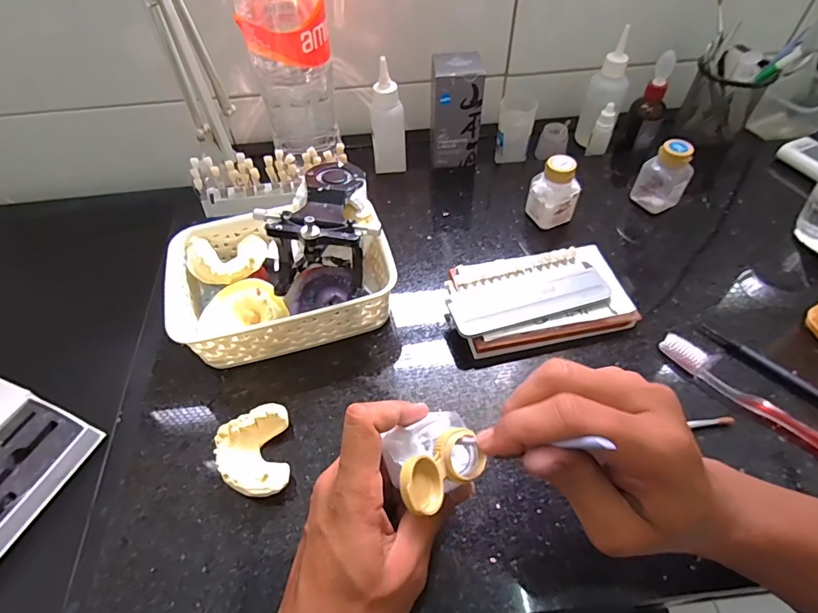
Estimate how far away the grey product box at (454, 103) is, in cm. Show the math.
Opposite edges: (460, 52), (457, 167)
Physical size ~ 14.1 cm
Size in the image = sqrt((460 - 457)**2 + (167 - 52)**2) = 115 px
Focal length ~ 460 px
Distance from the camera = focal length * physical size / size in the image = 460 * 14.1 / 115 = 56.4 cm
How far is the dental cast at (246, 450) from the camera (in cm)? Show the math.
Opposite edges: (261, 404), (261, 498)
Physical size ~ 7.3 cm
Size in the image = 498 - 404 = 94 px
Distance from the camera = focal length * physical size / size in the image = 460 * 7.3 / 94 = 35.7 cm
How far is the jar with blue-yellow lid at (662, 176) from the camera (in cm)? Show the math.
Opposite edges: (685, 139), (645, 210)
Physical size ~ 8.9 cm
Size in the image = sqrt((685 - 645)**2 + (210 - 139)**2) = 81 px
Distance from the camera = focal length * physical size / size in the image = 460 * 8.9 / 81 = 50.5 cm
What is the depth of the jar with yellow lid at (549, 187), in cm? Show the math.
Opposite edges: (567, 154), (542, 230)
Physical size ~ 8.6 cm
Size in the image = sqrt((567 - 542)**2 + (230 - 154)**2) = 80 px
Distance from the camera = focal length * physical size / size in the image = 460 * 8.6 / 80 = 49.5 cm
